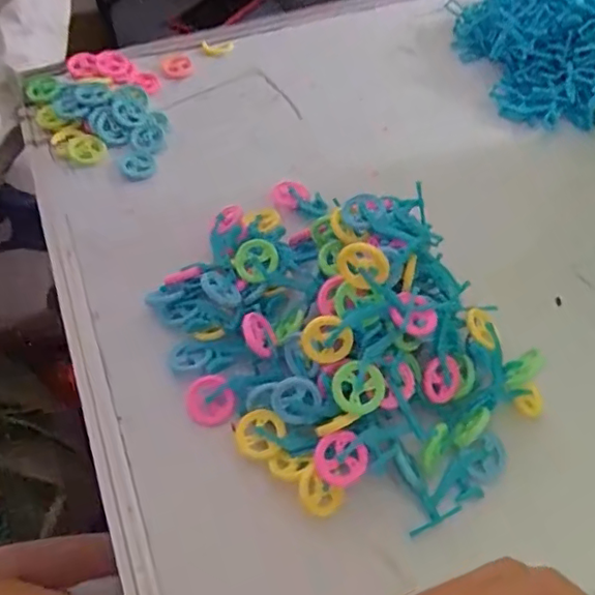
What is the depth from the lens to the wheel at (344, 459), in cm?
34.1
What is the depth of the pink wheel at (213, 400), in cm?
37.8
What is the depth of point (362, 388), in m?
0.340
